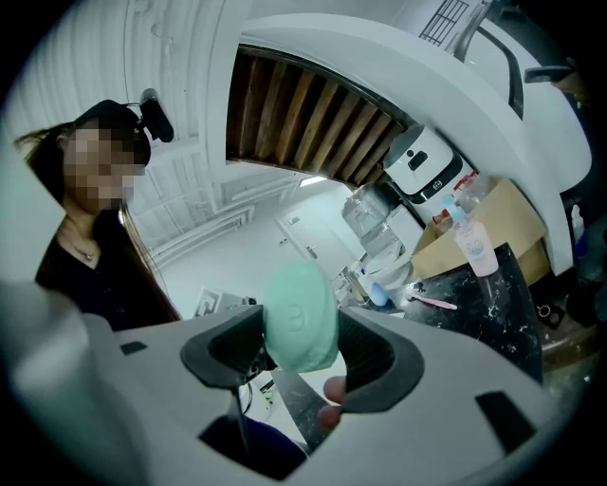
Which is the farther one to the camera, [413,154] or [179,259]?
[179,259]

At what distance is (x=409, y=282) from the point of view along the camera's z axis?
99.8cm

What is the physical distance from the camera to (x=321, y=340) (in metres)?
0.087

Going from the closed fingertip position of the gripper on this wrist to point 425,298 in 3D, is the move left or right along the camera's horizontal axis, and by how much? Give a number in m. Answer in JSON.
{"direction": "right", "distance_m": 0.318}

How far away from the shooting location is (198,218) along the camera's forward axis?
2153mm

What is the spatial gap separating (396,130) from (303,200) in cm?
253.1

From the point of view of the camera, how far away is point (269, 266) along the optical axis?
2.507m

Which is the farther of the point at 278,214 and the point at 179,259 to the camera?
the point at 278,214

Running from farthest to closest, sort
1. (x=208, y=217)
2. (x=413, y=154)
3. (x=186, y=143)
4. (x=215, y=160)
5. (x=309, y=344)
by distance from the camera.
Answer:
(x=208, y=217) → (x=215, y=160) → (x=186, y=143) → (x=413, y=154) → (x=309, y=344)

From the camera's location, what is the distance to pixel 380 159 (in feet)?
6.295

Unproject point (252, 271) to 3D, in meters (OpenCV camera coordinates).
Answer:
(-0.864, 0.571, 2.358)

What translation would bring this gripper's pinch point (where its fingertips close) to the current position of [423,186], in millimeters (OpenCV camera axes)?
(920, -442, 751)

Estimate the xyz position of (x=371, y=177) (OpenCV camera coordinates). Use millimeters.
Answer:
(1172, -1027, 2208)

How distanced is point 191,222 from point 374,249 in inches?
110.24

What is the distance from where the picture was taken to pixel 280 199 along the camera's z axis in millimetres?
3241

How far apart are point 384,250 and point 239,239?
2.347 meters

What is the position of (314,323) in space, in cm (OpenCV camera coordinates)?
(0.8, 6.0, 9.2)

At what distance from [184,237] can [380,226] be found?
8.451 ft

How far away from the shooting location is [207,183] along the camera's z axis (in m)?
1.505

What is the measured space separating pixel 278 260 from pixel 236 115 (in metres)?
2.296

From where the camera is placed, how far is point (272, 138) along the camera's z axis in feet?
5.029

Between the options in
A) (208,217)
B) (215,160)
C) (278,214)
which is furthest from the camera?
(278,214)

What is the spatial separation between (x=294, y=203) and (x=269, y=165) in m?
1.694

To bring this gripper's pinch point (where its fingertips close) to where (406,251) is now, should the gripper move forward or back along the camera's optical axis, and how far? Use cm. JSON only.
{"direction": "forward", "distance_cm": 85.3}

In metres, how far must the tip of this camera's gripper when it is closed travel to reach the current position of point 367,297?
0.527

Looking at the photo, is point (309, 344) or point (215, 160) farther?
point (215, 160)

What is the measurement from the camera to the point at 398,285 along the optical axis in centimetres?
102.7
